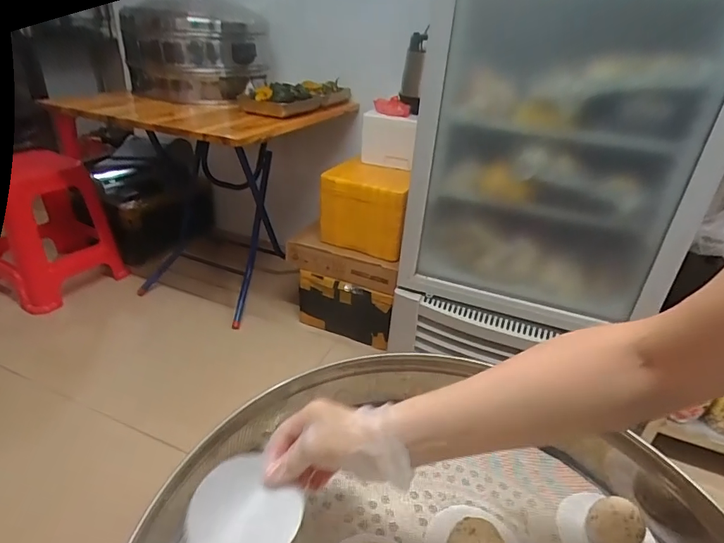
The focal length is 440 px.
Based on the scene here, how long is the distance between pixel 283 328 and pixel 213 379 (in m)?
0.30

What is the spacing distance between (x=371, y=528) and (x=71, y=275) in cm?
164.5

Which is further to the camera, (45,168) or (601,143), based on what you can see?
(45,168)

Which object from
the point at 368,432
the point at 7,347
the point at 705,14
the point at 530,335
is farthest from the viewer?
the point at 7,347

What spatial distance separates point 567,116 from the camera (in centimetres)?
106.1

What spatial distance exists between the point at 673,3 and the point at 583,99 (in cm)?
23.3

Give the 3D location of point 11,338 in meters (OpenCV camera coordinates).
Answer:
(-1.106, 0.211, 1.396)

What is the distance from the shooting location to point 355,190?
53.21 inches

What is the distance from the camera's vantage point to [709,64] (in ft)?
2.94

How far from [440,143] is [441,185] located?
4.26 inches

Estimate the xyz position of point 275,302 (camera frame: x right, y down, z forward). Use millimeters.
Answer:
(-344, 125, 1763)

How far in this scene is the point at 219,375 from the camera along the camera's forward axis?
1.48 meters

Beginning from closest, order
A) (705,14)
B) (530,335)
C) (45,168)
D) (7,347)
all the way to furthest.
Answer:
(705,14)
(530,335)
(7,347)
(45,168)

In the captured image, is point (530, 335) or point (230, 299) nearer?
point (530, 335)

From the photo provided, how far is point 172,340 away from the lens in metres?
1.55

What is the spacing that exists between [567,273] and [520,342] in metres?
0.22

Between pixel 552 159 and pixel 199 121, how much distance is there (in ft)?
3.41

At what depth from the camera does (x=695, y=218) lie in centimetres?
97.1

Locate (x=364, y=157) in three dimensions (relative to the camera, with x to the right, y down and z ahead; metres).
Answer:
(0.010, -0.390, 1.508)

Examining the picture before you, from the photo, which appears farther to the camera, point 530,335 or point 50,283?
point 50,283

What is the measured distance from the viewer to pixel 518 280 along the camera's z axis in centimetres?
121.1

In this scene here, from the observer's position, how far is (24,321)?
1.48m

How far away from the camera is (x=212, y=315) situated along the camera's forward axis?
164.8 centimetres
